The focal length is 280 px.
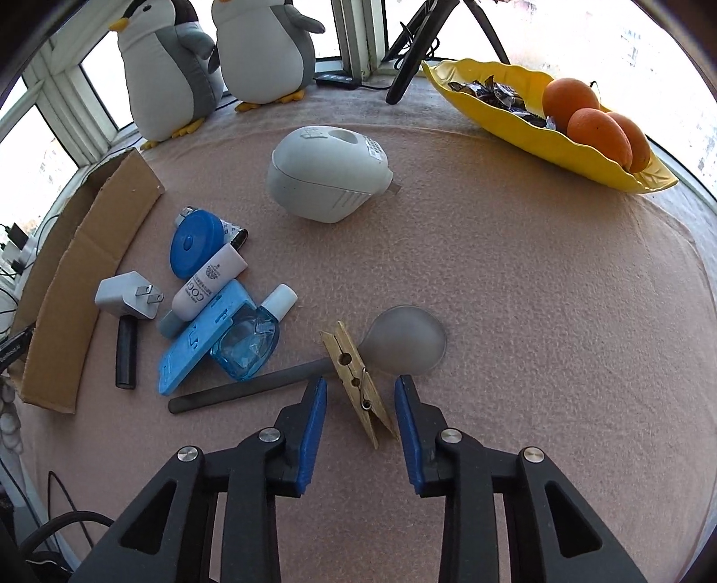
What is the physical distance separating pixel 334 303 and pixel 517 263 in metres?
0.111

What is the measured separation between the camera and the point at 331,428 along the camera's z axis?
12.1 centimetres

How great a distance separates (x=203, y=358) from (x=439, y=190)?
0.187 metres

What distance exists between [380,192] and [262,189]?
99 millimetres

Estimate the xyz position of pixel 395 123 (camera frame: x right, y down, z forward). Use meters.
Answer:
(0.035, -0.181, 0.221)

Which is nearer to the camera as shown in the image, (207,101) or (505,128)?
(505,128)

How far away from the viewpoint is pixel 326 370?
132 mm

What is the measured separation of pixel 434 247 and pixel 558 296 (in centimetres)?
8.2

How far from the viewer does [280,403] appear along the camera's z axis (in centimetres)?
12.8

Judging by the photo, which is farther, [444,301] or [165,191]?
[165,191]

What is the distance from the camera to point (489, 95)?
7.39 inches

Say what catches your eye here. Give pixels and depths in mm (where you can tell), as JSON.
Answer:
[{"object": "blue round lid", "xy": [195, 245], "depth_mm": 154}, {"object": "yellow tray", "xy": [523, 141], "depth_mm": 156}, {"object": "blue flat case", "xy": [202, 337], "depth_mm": 129}, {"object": "blue bottle", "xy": [251, 341], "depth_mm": 131}, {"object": "black stick", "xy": [127, 354], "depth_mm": 137}, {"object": "tripod leg", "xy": [412, 54]}]

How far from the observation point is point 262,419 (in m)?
0.126

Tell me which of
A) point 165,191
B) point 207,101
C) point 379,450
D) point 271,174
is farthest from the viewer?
point 207,101

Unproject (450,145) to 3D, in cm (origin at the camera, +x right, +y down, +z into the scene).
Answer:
(7.8, -14.1, 19.7)

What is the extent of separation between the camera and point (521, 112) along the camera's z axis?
0.626ft

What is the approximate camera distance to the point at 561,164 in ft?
0.510

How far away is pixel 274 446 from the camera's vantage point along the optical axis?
7.2 centimetres
